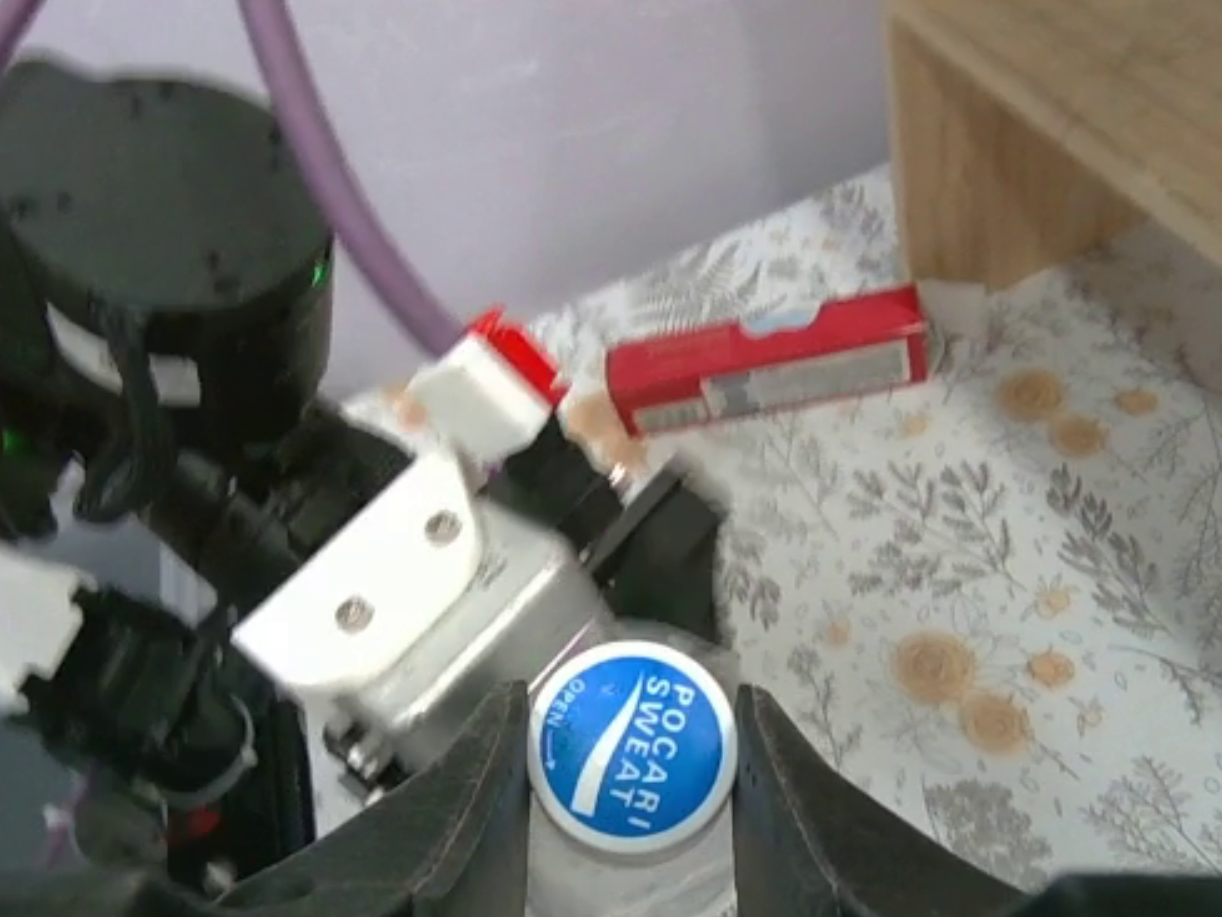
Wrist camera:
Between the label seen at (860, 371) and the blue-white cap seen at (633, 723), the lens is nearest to the blue-white cap.
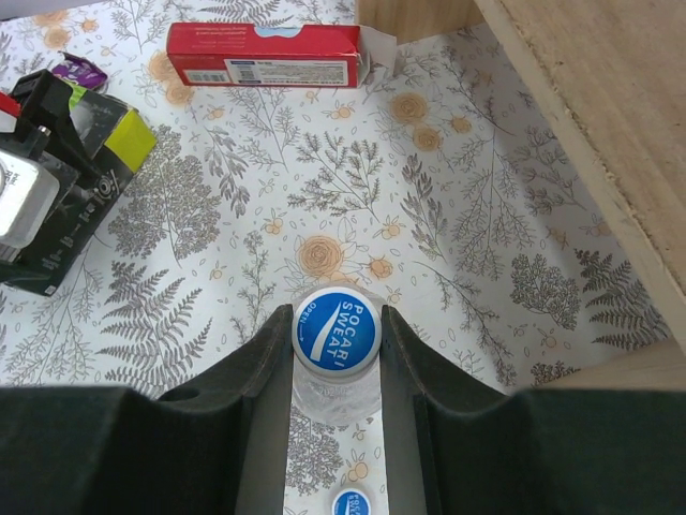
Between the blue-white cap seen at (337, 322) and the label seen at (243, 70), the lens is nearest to the blue-white cap.
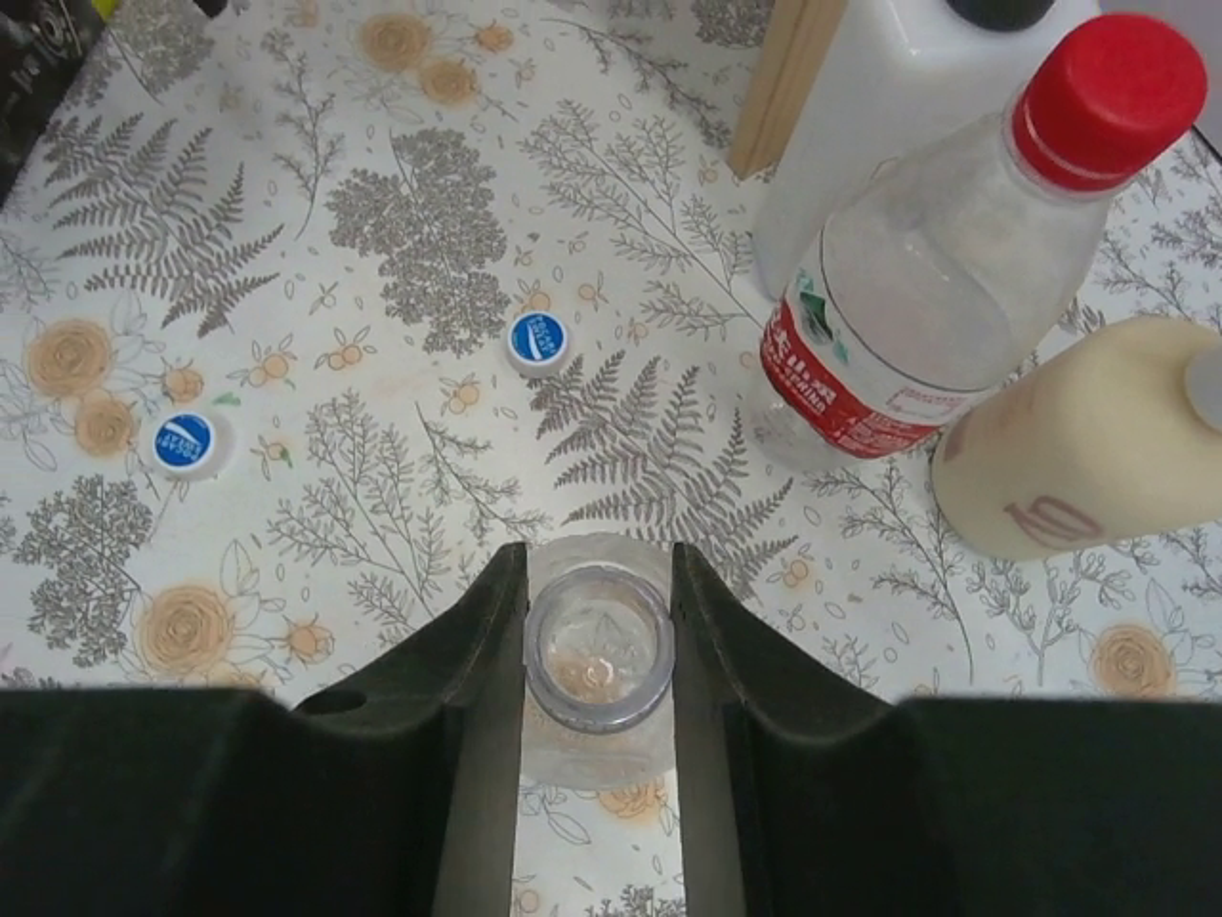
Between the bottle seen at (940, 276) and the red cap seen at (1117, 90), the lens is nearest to the red cap.
